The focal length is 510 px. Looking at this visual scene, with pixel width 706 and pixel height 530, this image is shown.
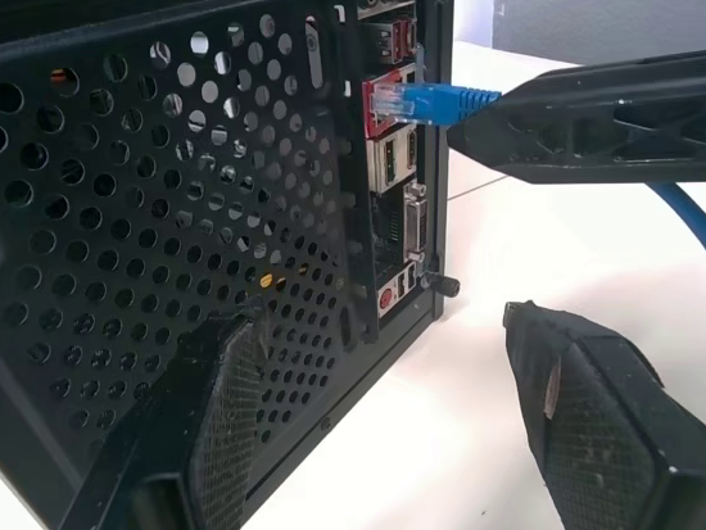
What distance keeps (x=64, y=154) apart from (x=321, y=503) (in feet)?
0.486

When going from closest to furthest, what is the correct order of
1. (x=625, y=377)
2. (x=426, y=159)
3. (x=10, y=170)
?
(x=625, y=377) < (x=10, y=170) < (x=426, y=159)

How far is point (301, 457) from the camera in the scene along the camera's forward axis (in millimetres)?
199

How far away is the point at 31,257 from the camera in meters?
0.097

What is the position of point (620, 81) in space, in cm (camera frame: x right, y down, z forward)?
(6.0, -4.1, 11.4)

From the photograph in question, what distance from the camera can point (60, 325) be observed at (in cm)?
10.4

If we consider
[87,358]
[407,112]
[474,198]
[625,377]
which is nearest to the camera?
[625,377]

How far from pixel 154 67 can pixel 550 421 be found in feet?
0.337

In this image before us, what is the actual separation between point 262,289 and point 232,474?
7.9 centimetres

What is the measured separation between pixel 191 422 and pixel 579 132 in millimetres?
104

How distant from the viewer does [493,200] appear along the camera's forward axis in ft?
1.203

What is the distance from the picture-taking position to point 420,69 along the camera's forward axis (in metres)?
0.190

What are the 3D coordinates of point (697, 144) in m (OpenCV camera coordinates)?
(0.073, -0.025, 0.107)

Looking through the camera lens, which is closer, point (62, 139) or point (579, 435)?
point (579, 435)

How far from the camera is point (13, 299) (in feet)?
0.316

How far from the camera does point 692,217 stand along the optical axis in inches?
4.98

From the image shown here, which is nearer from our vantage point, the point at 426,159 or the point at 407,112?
the point at 407,112

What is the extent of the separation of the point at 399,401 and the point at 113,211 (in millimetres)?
156

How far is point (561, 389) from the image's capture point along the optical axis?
0.256 ft

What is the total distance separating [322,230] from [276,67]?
5.5 centimetres

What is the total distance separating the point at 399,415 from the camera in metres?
0.219

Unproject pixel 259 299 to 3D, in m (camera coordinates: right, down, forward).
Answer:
(-0.028, 0.011, 0.153)

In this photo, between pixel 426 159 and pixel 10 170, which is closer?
pixel 10 170
